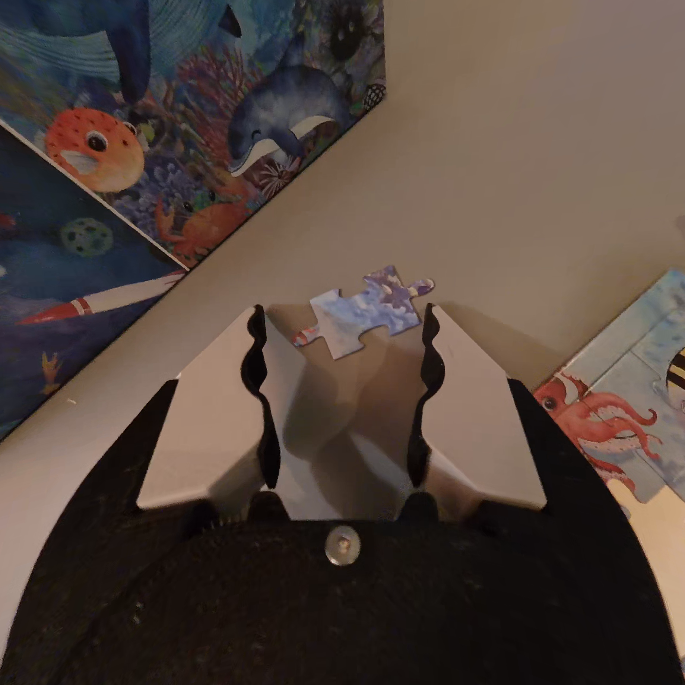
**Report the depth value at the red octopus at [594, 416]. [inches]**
5.3 in.

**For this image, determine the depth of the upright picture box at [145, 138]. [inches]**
4.4 in.

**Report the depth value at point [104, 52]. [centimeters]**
9.1 cm.

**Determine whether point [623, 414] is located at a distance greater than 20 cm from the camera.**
No.

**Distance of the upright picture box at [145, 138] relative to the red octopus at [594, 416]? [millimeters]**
218 mm.

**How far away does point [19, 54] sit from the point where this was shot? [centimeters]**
8.1 cm.

